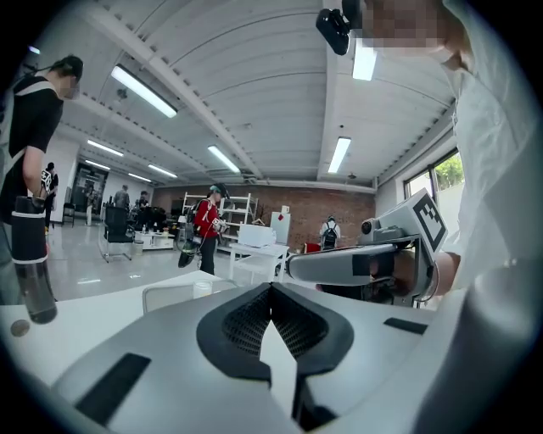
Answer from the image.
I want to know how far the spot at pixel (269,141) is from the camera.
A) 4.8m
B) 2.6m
B
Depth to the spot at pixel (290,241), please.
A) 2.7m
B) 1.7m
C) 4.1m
C
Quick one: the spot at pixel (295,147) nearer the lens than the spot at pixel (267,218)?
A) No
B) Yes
B
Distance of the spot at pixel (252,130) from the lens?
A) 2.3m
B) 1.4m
A
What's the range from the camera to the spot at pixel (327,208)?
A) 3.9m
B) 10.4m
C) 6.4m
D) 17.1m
A
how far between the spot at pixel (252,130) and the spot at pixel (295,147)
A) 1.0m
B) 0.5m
A
